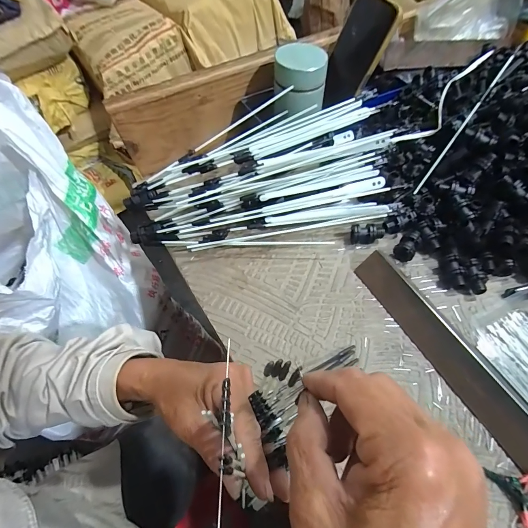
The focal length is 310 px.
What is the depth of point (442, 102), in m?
0.410
